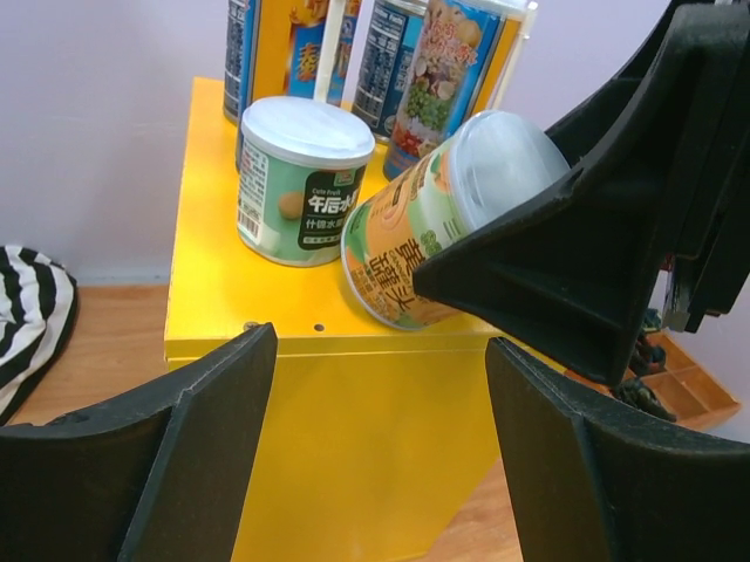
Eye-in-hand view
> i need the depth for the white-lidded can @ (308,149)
212 mm
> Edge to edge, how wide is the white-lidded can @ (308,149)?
61 mm
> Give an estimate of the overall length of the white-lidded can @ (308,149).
90 mm
